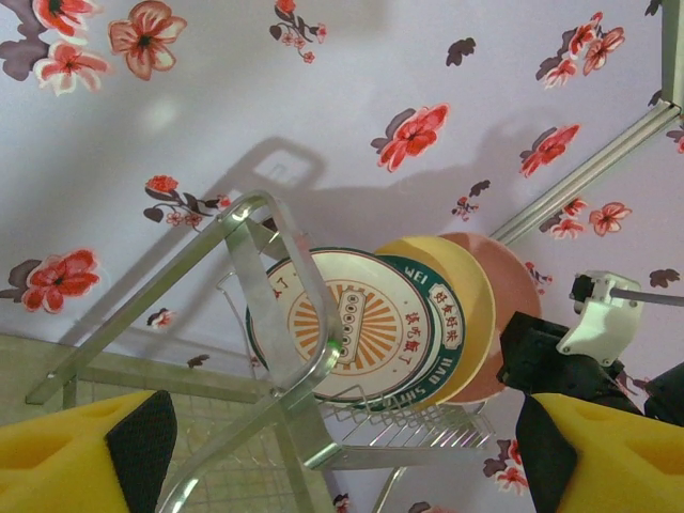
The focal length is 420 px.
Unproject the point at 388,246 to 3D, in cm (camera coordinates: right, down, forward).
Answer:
(5.7, -1.2, 51.8)

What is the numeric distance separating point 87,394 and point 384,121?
51.9 cm

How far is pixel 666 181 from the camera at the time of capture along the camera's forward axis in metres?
0.74

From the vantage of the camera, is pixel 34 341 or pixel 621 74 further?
pixel 621 74

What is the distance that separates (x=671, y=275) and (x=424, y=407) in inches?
21.78

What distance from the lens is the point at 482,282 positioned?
0.44 meters

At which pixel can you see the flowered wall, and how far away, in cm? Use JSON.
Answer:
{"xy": [214, 128], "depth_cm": 46.1}

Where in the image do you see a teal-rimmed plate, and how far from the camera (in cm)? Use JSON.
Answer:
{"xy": [447, 331], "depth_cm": 44.3}

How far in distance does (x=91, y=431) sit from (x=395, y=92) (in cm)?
52.0

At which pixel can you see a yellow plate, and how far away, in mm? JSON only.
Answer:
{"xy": [476, 305], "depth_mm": 440}

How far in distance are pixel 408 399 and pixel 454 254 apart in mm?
167

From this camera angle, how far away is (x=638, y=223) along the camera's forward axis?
2.421 ft

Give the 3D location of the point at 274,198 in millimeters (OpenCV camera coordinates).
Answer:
(-61, -52, 377)

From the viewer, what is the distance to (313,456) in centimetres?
29.3

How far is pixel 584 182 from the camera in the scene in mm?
793

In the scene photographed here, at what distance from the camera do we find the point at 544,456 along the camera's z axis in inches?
3.26

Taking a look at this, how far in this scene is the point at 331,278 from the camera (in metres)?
0.45

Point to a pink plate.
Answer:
(515, 305)

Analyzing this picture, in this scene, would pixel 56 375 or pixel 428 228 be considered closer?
pixel 56 375

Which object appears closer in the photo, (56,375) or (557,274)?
(56,375)

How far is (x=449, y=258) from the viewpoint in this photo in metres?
0.48

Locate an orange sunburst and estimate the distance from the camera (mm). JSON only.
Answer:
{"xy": [359, 321], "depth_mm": 414}
